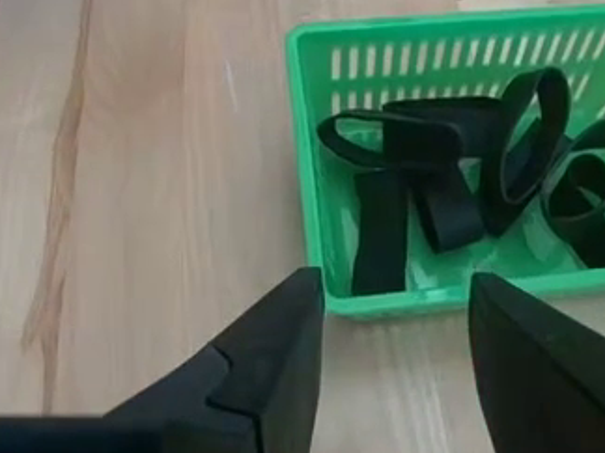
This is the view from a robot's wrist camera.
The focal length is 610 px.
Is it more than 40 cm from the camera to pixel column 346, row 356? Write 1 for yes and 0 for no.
0

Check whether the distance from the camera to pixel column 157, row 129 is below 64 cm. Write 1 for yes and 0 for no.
1

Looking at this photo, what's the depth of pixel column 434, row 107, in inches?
About 9.7 in.

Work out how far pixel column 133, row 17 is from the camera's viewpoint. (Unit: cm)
About 30.2 cm.

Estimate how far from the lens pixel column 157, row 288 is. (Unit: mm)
About 243 mm.

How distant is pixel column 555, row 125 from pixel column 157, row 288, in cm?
About 16.7 cm.

